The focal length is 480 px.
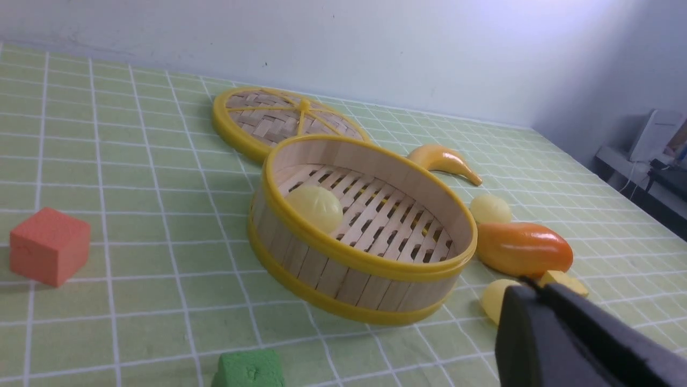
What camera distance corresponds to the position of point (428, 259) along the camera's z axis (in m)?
0.469

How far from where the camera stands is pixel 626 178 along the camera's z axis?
1268mm

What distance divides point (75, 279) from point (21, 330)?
0.052 metres

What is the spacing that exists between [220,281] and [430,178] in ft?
0.889

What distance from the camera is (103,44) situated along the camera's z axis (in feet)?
2.108

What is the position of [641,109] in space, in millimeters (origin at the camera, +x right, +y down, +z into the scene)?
(770, -234, 1274)

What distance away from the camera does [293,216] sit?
38.3 cm

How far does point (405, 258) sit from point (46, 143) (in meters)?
0.352

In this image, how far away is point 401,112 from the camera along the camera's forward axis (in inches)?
36.53

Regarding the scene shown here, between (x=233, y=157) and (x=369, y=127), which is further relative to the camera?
(x=369, y=127)

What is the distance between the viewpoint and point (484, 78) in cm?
98.3

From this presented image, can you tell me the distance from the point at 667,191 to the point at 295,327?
3.764ft

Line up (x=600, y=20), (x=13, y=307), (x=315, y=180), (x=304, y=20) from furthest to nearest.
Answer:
(x=600, y=20) → (x=304, y=20) → (x=315, y=180) → (x=13, y=307)

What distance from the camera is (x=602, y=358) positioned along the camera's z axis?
88mm

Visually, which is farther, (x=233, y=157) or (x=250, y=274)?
(x=233, y=157)

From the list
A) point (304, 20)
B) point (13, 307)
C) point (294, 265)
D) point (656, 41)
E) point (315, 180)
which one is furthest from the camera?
point (656, 41)

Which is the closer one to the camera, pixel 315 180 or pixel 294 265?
pixel 294 265

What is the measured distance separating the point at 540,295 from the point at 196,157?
47.1cm

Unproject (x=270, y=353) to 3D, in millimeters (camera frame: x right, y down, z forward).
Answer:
(-48, 96, 303)

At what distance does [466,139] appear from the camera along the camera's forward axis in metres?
0.931

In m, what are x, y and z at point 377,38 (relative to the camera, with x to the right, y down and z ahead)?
(0.051, -0.271, 0.818)

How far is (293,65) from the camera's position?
780 millimetres

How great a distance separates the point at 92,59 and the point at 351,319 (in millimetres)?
501
